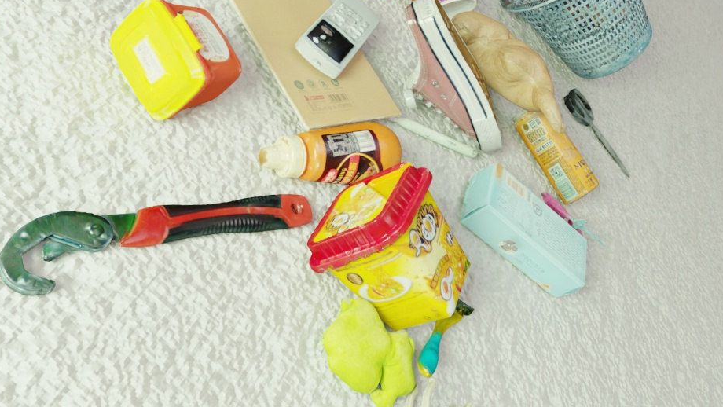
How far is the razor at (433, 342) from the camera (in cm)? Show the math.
Edges: (463, 302), (419, 371)
Actual size across the line of sight ~ 7.9 cm
Apparent size = sqrt((463 - 419)**2 + (371 - 302)**2) = 82 px
Focal length ~ 720 px
Depth = focal length * actual size / apparent size = 720 * 7.9 / 82 = 69.4 cm
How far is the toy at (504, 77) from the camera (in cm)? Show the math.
Edges: (451, 19), (558, 107)
Actual size across the line of sight ~ 18.4 cm
Apparent size = sqrt((558 - 451)**2 + (107 - 19)**2) = 139 px
Depth = focal length * actual size / apparent size = 720 * 18.4 / 139 = 95.3 cm
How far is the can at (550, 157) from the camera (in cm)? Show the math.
Edges: (526, 110), (583, 196)
Actual size across the line of sight ~ 14.5 cm
Apparent size = sqrt((583 - 526)**2 + (196 - 110)**2) = 103 px
Depth = focal length * actual size / apparent size = 720 * 14.5 / 103 = 101.4 cm
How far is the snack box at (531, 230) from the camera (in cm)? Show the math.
Edges: (468, 184), (585, 281)
Actual size across the line of sight ~ 18.6 cm
Apparent size = sqrt((585 - 468)**2 + (281 - 184)**2) = 152 px
Depth = focal length * actual size / apparent size = 720 * 18.6 / 152 = 88.1 cm
